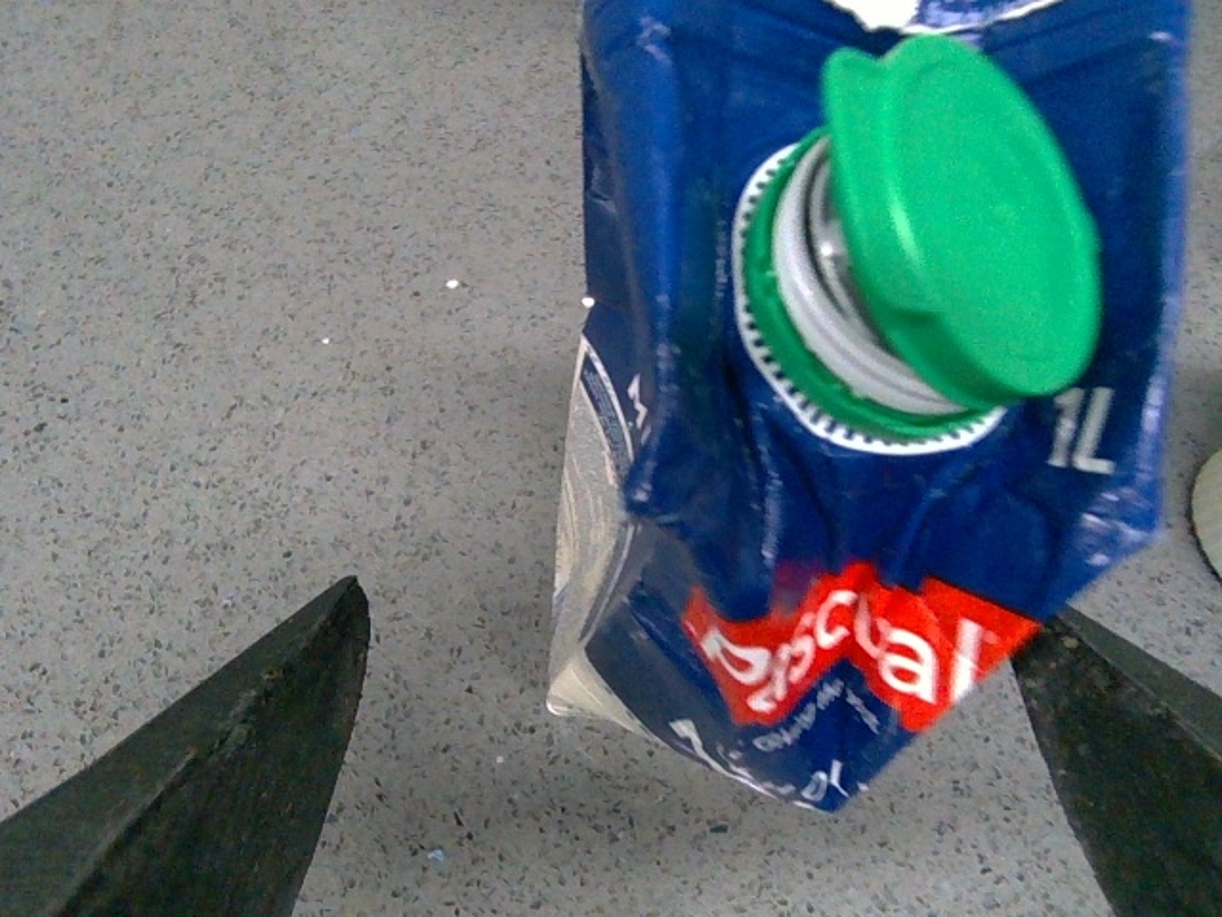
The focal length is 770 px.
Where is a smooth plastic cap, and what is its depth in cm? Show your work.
Location: (969, 228)
Endpoints: (915, 37), (1015, 400)
Apparent span = sqrt((1015 - 915)^2 + (400 - 37)^2) = 377 px
Actual span: about 3.0 cm
Depth = focal length * actual span / apparent span = 770 * 3.0 / 377 = 6.1 cm
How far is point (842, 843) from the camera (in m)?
0.22
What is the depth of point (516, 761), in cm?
22.2
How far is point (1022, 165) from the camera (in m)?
0.06
